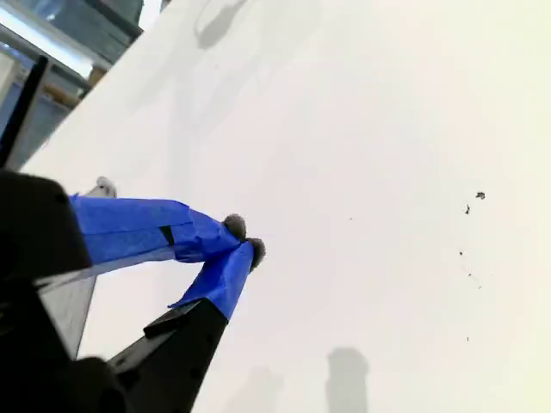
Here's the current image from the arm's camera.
Q1. Quick one: depth of pixel column 392, row 355?
A1. 18 centimetres.

Q2. From this vantage point, how far off is pixel column 368, row 208?
A2. 22 centimetres.

Q3. Estimate how far pixel column 396, row 85 lies from pixel column 309, row 160 in the physical scene.
A3. 7 centimetres.

Q4. i need the depth for pixel column 527, row 373
A4. 15 centimetres.

